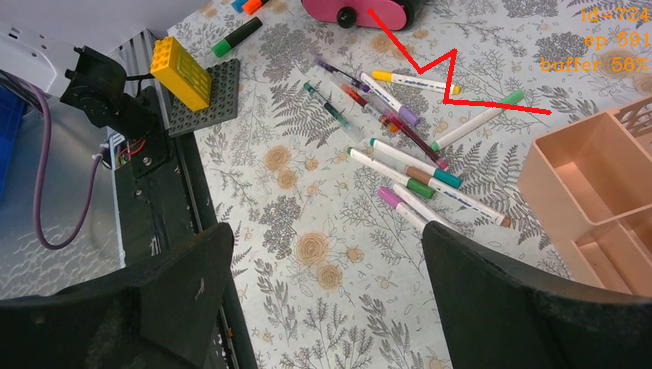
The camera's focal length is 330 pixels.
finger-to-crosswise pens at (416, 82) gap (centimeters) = 35.4
